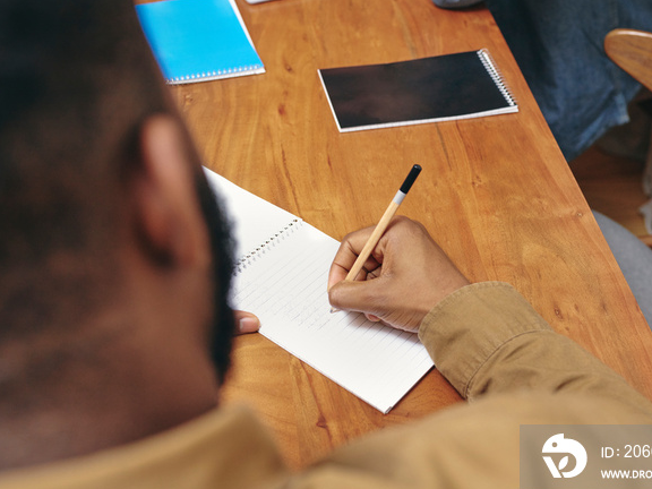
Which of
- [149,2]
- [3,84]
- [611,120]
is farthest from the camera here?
[611,120]

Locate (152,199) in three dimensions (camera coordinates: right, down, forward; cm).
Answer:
(-8, -2, 28)

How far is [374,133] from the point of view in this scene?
2.90 ft

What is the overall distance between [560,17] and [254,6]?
613 mm

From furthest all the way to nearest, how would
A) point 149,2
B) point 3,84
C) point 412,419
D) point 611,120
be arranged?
point 611,120, point 149,2, point 412,419, point 3,84

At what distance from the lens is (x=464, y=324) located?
64 centimetres

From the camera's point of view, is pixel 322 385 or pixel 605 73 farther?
pixel 605 73

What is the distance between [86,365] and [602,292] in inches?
23.0

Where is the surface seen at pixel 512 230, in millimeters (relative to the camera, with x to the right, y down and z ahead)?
(222, -17, 755)

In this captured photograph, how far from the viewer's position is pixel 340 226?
2.51 feet

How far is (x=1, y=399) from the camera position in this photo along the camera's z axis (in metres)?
0.26

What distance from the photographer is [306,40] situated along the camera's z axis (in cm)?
104

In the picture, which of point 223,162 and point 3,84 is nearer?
point 3,84

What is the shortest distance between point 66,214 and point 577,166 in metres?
1.92

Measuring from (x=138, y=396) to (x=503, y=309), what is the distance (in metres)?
0.44

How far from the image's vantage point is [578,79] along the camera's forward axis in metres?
1.31

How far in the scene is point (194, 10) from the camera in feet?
3.59

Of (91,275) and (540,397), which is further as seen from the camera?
(540,397)

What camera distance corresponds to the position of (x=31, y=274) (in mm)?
249

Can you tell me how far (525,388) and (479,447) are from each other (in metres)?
0.26

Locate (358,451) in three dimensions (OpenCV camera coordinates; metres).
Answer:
(0.02, 0.12, 0.36)

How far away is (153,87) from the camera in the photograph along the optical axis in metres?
0.30

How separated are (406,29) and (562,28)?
411mm
